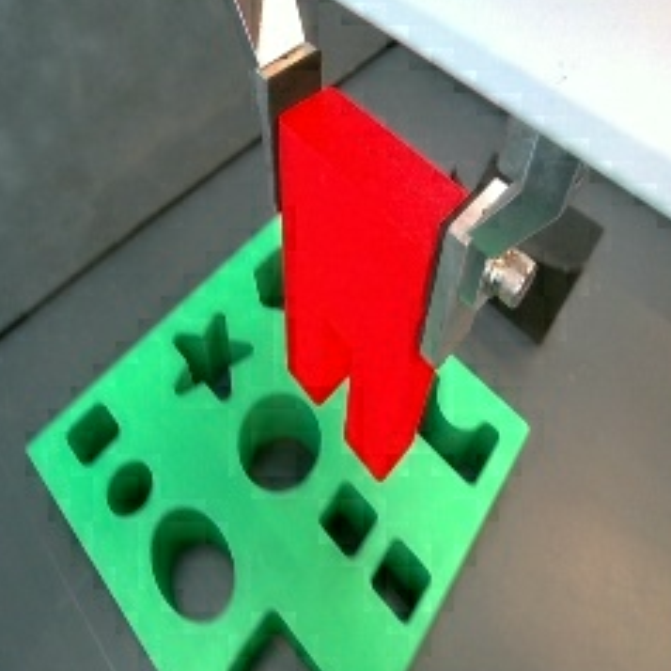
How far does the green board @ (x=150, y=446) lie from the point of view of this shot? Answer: 0.273 meters
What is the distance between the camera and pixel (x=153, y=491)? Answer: 0.261 meters
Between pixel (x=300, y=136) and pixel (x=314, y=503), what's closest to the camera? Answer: pixel (x=300, y=136)
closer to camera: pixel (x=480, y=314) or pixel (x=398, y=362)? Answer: pixel (x=398, y=362)
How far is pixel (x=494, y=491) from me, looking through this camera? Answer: 0.274 meters
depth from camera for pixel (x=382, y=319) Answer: 0.142 meters
